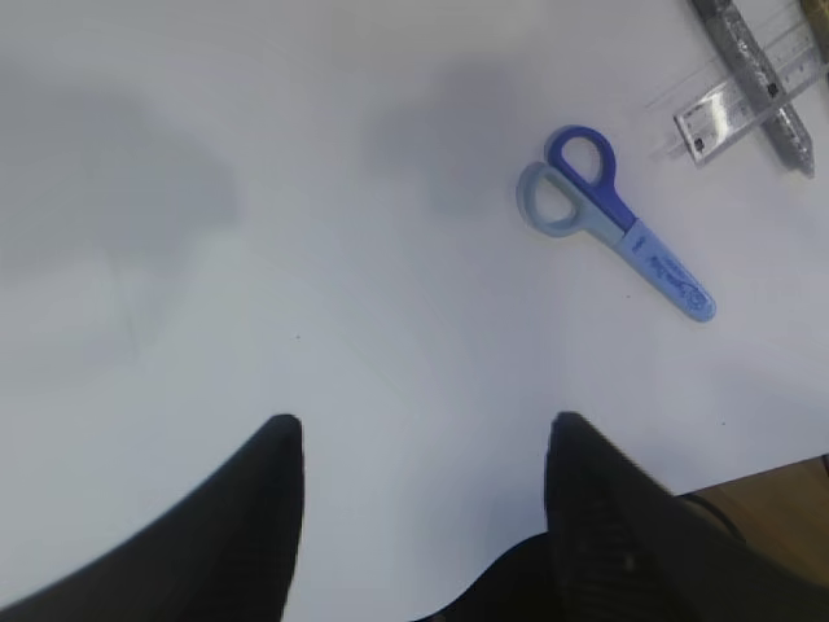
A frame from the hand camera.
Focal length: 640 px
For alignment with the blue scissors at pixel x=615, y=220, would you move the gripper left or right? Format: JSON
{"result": "right"}

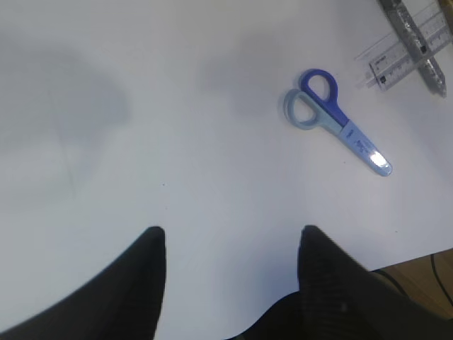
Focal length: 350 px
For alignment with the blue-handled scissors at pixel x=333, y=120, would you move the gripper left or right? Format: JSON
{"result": "right"}

